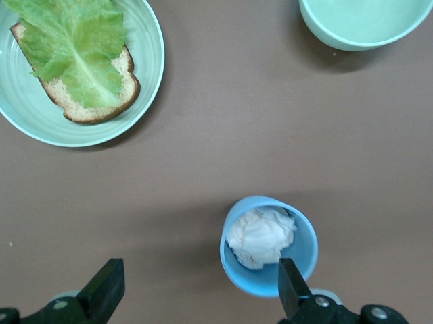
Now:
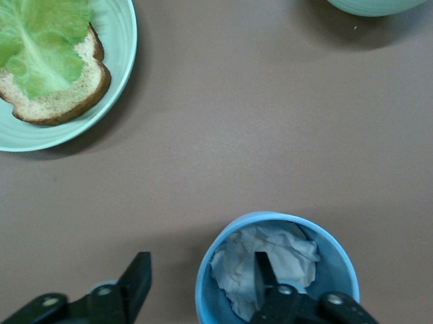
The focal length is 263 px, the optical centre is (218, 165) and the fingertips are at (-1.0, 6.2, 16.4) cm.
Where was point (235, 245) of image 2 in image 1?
[240, 219]
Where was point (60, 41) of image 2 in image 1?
[102, 58]
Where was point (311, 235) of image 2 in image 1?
[292, 214]
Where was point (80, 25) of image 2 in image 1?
[117, 44]
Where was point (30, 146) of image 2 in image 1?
[79, 141]
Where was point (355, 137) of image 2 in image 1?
[328, 140]
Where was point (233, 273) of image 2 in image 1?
[238, 237]
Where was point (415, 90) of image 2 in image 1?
[374, 106]
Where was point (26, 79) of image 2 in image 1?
[81, 93]
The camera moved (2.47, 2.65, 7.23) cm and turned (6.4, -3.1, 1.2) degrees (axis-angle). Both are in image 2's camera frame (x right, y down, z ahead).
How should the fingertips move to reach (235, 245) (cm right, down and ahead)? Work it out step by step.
Same point in image 1: (240, 219)
Lens distortion: small
Without the rotation = (240, 219) rotated by (-6.4, 3.1, -1.2) degrees = (257, 250)
Disparity in x = 257 - 235 = 22 px
Pixels from centre = 257 - 218 = 39 px
Depth = (focal length * move right - pixels from centre * move ahead) / disparity = (263 * 2.47 - 39 * 7.23) / 22 = (649.61 - 281.97) / 22 = 367.64 / 22 = 16.7 cm
Right of the camera = (x - centre x) * depth / focal length = (235 - 218) * 16.7 / 263 = 1.1 cm
Down from the camera = (y - centre y) * depth / focal length = (245 - 165) * 16.7 / 263 = 5.1 cm
From the fingertips = (right, down, depth) - fingertips = (1.1, 5.1, 16.7) - (-1.0, 6.2, 16.4) = (2.1, -1.1, 0.3) cm
Between the fingers? maybe
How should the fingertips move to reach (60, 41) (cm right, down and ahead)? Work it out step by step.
Same point in image 1: (102, 58)
Lens distortion: small
Without the rotation = (102, 58) rotated by (-6.4, 3.1, -1.2) degrees = (121, 95)
Disparity in x = 121 - 60 = 61 px
Pixels from centre = 121 - 218 = -97 px
Depth = (focal length * move right - pixels from centre * move ahead) / disparity = (263 * 2.47 - (-97) * 7.23) / 61 = (649.61 - (-701.31)) / 61 = 1350.92 / 61 = 22.1 cm
Right of the camera ≈ -13.5 cm
Down from the camera ≈ -10.5 cm
From the fingertips = (right, down, depth) - fingertips = (-13.5, -10.5, 22.1) - (-1.0, 6.2, 16.4) = (-12.5, -16.7, 5.7) cm
Between the fingers? no
